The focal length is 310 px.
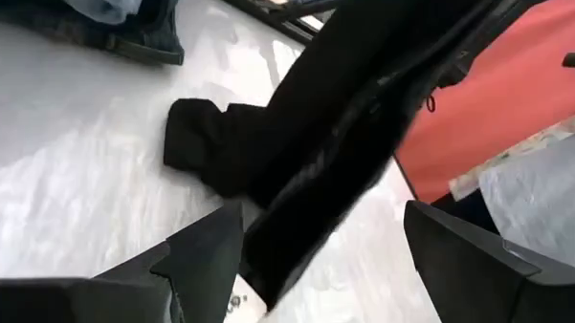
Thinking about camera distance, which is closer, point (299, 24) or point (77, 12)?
point (77, 12)

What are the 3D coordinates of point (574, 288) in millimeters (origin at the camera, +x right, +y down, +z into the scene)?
(45, 20, 47)

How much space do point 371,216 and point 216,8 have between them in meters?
0.395

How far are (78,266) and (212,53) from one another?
0.995 ft

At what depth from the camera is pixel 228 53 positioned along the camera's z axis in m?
0.432

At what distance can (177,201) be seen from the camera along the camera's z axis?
0.246 m

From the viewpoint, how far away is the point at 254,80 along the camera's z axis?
43.6 centimetres

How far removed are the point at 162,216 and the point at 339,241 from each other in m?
0.197

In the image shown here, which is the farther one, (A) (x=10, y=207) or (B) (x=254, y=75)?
(B) (x=254, y=75)

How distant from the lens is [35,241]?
17.3 cm

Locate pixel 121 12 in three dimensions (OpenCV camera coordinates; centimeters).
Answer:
(-14.0, -12.6, 26.3)

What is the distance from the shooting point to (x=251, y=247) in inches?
9.41

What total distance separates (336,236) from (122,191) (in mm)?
223

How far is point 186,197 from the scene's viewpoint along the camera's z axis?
0.254 m

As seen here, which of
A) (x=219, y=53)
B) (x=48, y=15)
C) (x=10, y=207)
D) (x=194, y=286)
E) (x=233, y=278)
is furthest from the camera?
(x=219, y=53)

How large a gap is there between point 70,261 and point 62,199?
4.0 centimetres

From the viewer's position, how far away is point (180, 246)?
72 millimetres

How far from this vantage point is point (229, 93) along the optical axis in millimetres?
379

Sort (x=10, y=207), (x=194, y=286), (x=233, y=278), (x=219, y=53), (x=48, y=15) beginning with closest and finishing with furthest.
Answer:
1. (x=194, y=286)
2. (x=233, y=278)
3. (x=10, y=207)
4. (x=48, y=15)
5. (x=219, y=53)

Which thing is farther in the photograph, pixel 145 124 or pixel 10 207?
pixel 145 124

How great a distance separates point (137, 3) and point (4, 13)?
93 mm

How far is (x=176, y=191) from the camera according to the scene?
25.1 centimetres

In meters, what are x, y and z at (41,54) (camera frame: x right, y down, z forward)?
(-0.189, -0.082, 0.240)
